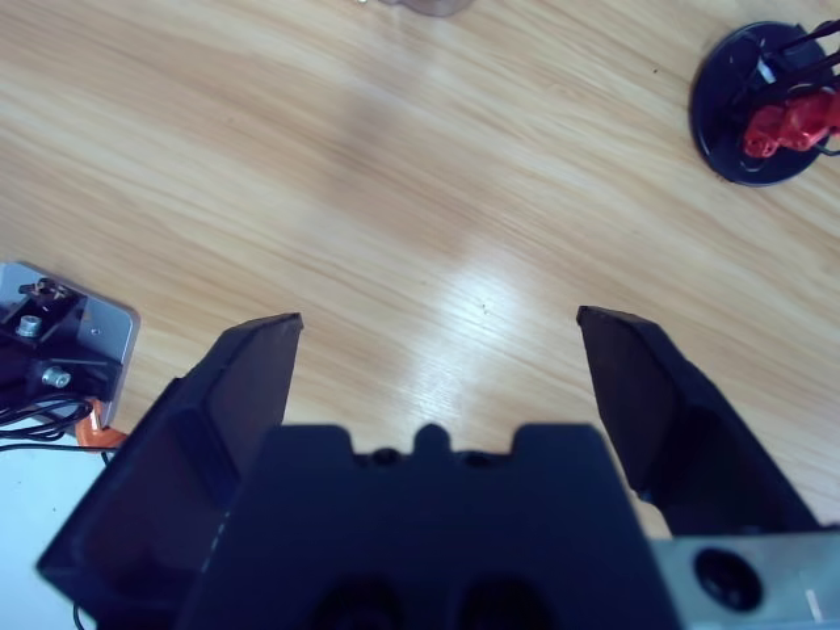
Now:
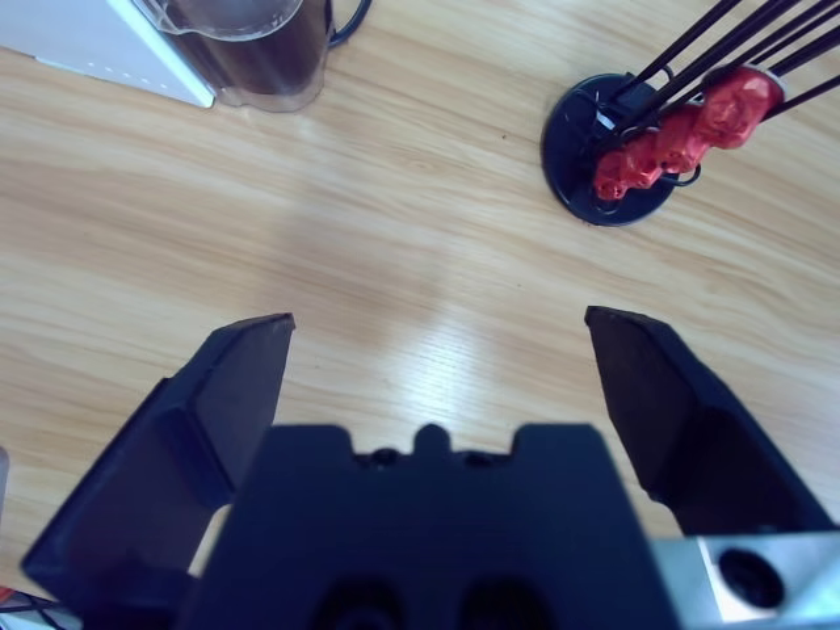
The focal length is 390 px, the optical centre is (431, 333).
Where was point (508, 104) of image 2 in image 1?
[667, 36]
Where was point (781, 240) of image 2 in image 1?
out of view
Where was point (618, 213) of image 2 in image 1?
[760, 172]
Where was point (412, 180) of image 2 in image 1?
[550, 105]
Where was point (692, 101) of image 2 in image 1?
out of view
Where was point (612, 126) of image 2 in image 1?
[772, 79]
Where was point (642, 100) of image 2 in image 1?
[808, 59]
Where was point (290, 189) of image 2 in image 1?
[427, 100]
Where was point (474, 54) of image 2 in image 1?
out of view
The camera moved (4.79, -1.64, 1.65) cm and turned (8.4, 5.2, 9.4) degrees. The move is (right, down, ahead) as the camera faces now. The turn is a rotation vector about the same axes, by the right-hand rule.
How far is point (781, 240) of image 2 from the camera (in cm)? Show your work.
Same point in image 1: out of view, so can't triangulate
Estimated depth ≈ 32.1 cm
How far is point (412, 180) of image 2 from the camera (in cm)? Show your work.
Same point in image 1: (550, 105)
Lens distortion: small
Without the rotation = (550, 105) rotated by (-8.4, -5.2, -9.4) degrees = (475, 167)
Parallax in x = 475 - 412 = 63 px
Pixels from centre = 475 - 431 = 44 px
Depth = (focal length · move right - pixels from centre · move ahead) / parallax = (390 · 4.79 - 44 · 1.65) / 63 = (1868.1 - 72.6) / 63 = 1795.5 / 63 = 28.5 cm
